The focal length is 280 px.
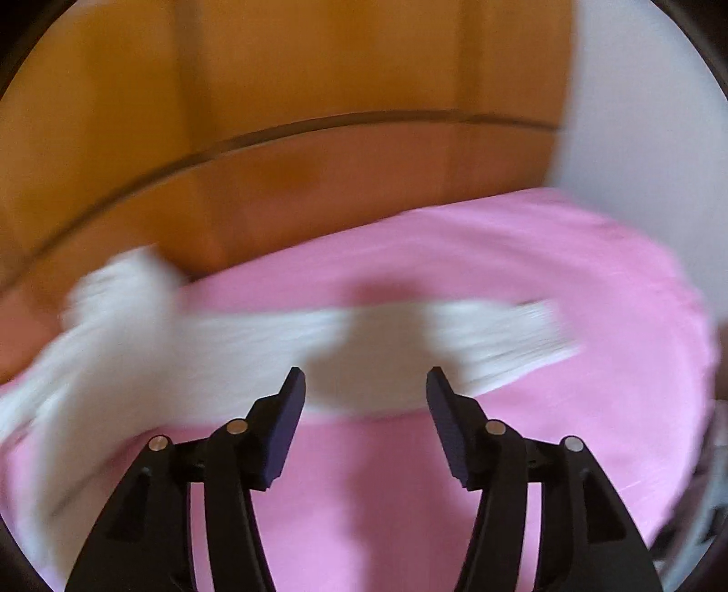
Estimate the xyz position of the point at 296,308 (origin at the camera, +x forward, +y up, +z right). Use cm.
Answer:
(29.1, -0.9, -6.5)

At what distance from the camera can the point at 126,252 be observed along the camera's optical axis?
0.29 meters

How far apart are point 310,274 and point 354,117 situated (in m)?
0.22

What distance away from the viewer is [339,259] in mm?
345

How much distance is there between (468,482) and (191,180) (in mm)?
387

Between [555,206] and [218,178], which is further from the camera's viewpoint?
[555,206]

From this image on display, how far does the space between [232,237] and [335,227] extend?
6.37 inches

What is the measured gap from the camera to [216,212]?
334 mm

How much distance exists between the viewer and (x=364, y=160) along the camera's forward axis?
0.37 metres

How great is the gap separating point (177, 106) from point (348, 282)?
0.30 m

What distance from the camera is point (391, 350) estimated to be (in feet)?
0.81

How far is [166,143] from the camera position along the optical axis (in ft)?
0.77

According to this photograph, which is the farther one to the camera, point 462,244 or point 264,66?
point 462,244

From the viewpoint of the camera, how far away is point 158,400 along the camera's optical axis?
217 mm

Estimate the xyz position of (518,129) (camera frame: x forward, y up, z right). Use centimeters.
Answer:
(40.9, 33.3, 31.5)

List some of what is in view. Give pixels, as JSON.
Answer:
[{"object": "pink sheet", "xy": [546, 273]}, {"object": "pale wall", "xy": [646, 114]}]

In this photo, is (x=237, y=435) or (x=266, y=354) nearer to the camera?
(x=237, y=435)

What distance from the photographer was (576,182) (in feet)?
1.64
